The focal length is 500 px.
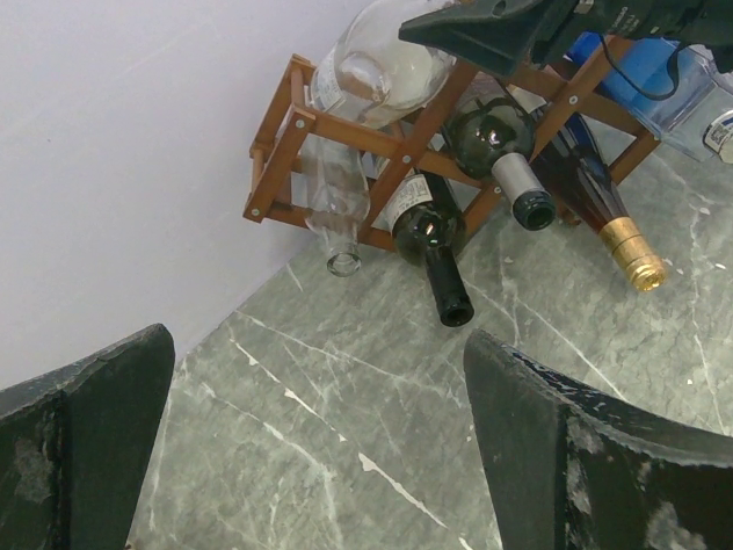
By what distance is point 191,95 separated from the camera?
0.518 meters

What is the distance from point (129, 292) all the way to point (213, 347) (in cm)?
12.1

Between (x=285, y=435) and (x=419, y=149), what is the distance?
304 mm

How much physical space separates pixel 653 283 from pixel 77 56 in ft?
1.766

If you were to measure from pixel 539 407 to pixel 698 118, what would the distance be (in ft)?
1.308

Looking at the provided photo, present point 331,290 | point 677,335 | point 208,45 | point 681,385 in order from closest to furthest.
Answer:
point 681,385 < point 677,335 < point 208,45 < point 331,290

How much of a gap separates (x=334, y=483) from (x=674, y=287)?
0.356 meters

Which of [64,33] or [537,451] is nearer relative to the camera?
[537,451]

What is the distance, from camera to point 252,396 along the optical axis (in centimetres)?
53.6

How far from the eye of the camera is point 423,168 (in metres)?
0.492

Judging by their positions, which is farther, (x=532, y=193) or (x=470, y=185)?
(x=470, y=185)

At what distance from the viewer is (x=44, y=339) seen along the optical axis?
49.9 cm

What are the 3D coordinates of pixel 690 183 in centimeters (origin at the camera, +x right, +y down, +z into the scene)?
(34.3, -9.6, 54.8)

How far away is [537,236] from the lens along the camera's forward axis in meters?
0.565

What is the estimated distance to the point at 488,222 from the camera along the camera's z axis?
603 mm

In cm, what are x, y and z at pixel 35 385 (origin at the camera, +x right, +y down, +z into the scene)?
(-6.5, 2.2, 9.3)

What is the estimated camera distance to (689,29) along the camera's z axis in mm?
286

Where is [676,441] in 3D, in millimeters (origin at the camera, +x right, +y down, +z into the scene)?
(42, 23, 70)

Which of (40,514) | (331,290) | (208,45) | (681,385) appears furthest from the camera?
(331,290)

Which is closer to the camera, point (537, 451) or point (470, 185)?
point (537, 451)

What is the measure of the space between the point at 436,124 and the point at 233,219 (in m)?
0.278

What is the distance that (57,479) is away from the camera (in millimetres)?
85

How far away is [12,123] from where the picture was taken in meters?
0.422
